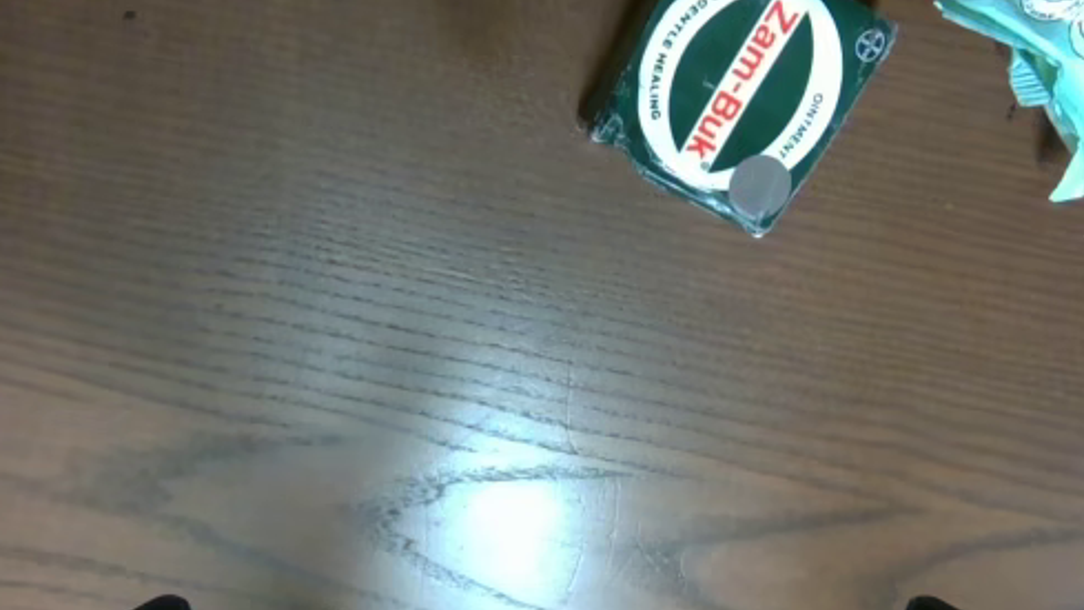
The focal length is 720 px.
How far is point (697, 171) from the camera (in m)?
0.200
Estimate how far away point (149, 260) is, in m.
0.232
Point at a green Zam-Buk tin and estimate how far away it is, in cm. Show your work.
Position in the image: (752, 58)
Edges: (648, 22), (828, 139)
Apparent size = sqrt((828 - 648)^2 + (139 - 22)^2) = 215 px
Physical size: about 5.8 cm
Depth = focal length * physical size / apparent size = 720 * 5.8 / 215 = 19.4 cm
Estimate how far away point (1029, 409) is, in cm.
26.5
